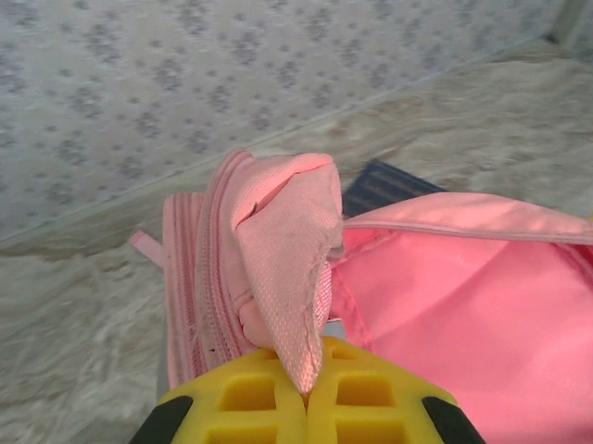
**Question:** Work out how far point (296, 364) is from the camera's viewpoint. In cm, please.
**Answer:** Somewhere near 6.9 centimetres.

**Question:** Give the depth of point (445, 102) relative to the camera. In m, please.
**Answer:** I'd say 0.663 metres.

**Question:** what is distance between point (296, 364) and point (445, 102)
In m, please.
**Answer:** 0.697 metres or so.

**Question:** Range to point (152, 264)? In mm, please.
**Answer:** That's 531 millimetres.

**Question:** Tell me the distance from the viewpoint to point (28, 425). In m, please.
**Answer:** Its depth is about 0.426 metres.

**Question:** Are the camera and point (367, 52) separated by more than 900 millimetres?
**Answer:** No.

